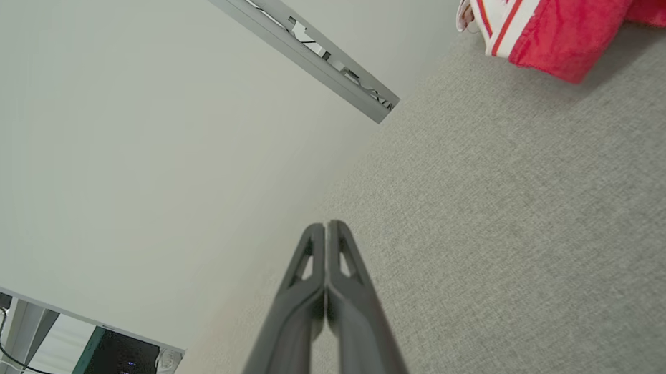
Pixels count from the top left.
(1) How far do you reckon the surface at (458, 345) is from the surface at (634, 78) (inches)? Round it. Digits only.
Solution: 6
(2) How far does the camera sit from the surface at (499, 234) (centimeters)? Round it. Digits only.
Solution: 19
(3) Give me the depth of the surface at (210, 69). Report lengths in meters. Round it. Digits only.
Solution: 0.62
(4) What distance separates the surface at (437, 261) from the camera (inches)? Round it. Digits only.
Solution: 8
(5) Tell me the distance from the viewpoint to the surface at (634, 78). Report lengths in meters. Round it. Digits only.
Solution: 0.17
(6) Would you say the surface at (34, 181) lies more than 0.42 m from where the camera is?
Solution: yes
